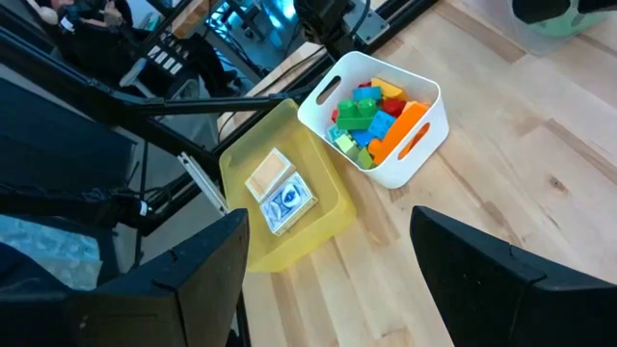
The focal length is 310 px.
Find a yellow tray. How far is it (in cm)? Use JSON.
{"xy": [280, 131], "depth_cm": 60.3}
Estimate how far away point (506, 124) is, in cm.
38.4
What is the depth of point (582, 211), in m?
0.307
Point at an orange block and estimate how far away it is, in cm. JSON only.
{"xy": [380, 147], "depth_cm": 41.9}
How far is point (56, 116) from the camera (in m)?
2.774
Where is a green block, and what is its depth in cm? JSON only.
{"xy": [345, 144], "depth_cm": 47.5}
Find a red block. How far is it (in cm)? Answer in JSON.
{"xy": [392, 105], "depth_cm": 44.9}
